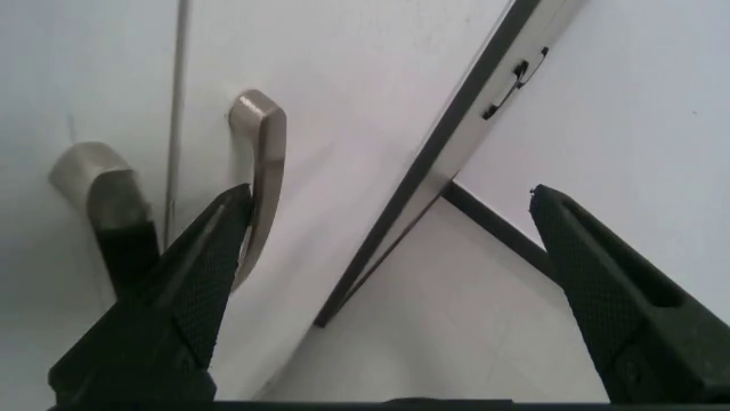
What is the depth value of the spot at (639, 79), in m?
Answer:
Close to 0.982 meters.
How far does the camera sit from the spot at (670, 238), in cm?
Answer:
About 106.9 centimeters from the camera.
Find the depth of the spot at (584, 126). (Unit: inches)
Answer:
The camera is 42.6 inches from the spot at (584, 126).
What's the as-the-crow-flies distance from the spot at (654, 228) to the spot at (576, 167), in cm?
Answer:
Straight line: 27.8 centimeters.
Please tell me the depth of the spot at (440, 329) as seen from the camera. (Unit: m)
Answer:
Approximately 0.992 meters.
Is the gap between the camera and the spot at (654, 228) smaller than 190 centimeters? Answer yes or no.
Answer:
yes
